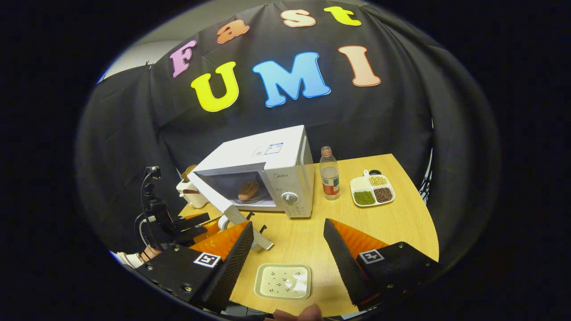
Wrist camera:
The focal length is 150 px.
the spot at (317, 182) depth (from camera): 0.58m
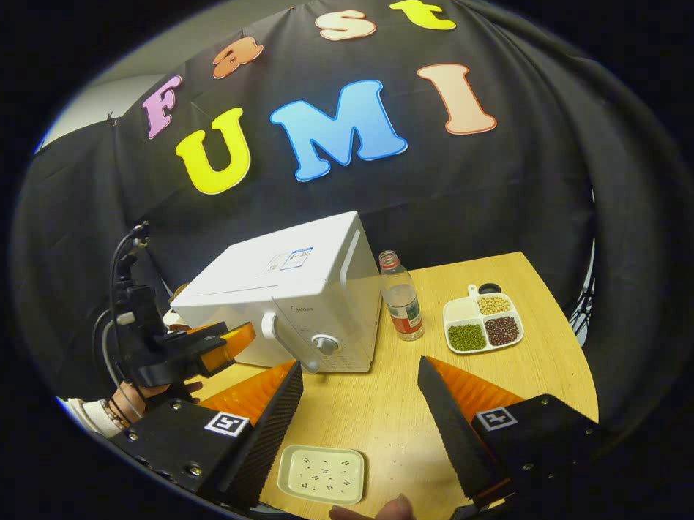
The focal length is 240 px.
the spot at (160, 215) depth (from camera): 0.74m
